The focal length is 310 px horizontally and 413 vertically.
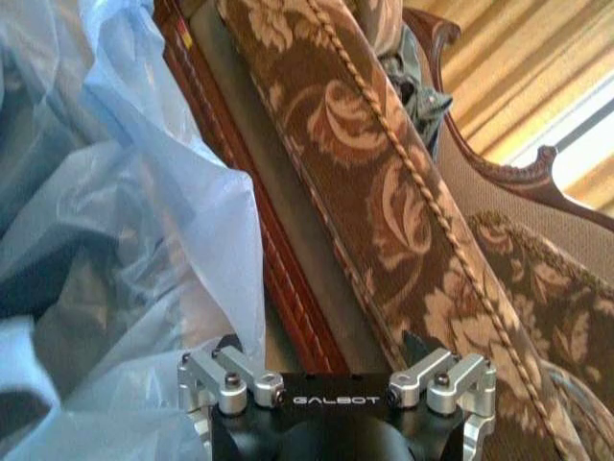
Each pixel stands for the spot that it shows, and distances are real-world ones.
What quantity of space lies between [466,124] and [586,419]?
159.7 centimetres

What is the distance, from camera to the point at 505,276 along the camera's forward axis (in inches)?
40.57

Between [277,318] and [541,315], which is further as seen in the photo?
[541,315]

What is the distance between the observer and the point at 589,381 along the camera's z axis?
0.986 meters

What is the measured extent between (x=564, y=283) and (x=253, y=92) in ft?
3.584

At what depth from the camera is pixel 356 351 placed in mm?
635

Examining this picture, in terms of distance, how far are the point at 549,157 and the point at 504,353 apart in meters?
1.131

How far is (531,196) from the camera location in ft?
4.308

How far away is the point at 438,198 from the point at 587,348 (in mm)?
866

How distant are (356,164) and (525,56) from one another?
193.4cm

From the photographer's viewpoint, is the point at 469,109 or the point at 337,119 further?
the point at 469,109

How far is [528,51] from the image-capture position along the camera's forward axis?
186.8 cm

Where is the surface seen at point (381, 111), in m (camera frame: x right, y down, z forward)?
(0.129, -0.170, 0.564)

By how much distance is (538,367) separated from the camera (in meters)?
0.522

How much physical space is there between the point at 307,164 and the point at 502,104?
6.043 ft

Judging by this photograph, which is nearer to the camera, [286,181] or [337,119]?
[337,119]

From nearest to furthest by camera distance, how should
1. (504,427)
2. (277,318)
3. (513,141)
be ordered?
(504,427)
(277,318)
(513,141)

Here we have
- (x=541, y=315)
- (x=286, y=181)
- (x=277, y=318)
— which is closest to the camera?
(x=286, y=181)

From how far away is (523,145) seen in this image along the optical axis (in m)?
1.848

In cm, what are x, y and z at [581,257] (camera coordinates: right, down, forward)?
(106.0, 5.9, 120.8)

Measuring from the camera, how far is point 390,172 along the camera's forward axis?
0.549 m

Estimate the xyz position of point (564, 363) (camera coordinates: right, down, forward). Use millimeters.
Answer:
(818, 303, 996)

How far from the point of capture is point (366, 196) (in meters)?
0.552
